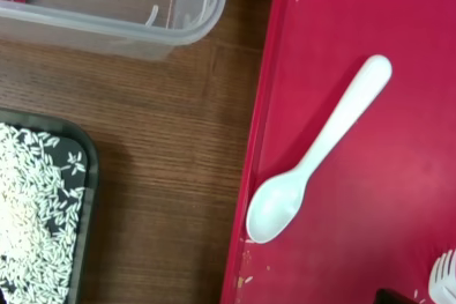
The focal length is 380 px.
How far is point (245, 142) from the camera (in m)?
0.263
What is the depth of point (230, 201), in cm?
26.4
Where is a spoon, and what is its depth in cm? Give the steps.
Position in the image: (275, 206)
Endpoints: (249, 236), (388, 61)
Span in the image = √((388 − 249)² + (236 − 61)²) = 223 px
True span ≈ 15.8 cm
Depth = focal length × true span ÷ span in the image = 380 × 15.8 ÷ 223 = 26.9 cm
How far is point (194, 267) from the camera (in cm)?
26.5
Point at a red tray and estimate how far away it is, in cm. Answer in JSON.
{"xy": [436, 180], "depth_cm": 29.0}
